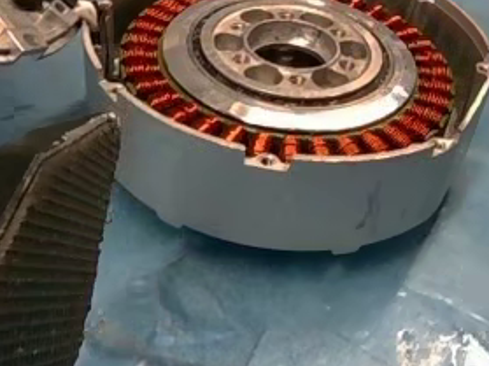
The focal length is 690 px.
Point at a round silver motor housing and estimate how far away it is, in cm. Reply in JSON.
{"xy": [307, 202], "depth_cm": 13.7}
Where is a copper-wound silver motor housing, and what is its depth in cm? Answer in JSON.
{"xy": [262, 62], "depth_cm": 15.7}
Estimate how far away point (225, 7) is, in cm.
17.7
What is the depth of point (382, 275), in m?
0.16
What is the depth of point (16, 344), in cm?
6.7
